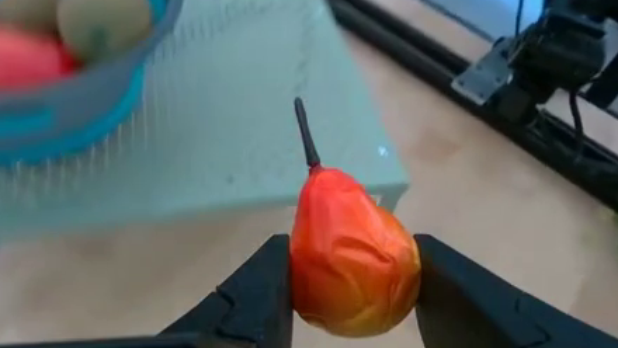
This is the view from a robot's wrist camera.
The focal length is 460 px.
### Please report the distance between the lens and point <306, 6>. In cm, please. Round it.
~42 centimeters

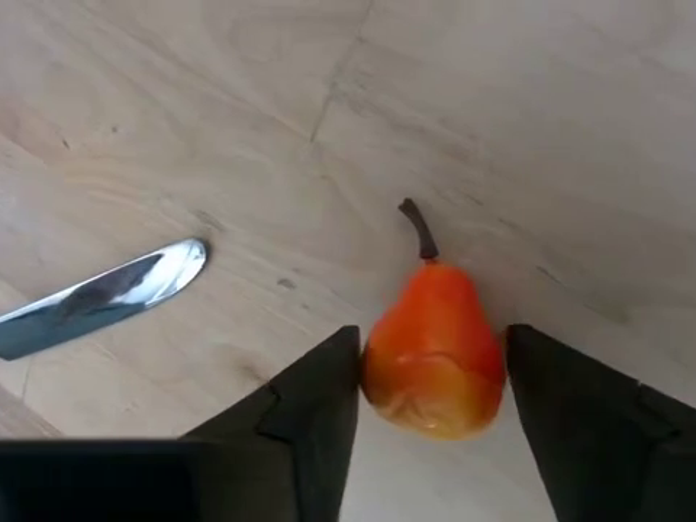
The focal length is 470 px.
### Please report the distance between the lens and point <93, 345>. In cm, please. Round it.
~16 centimeters

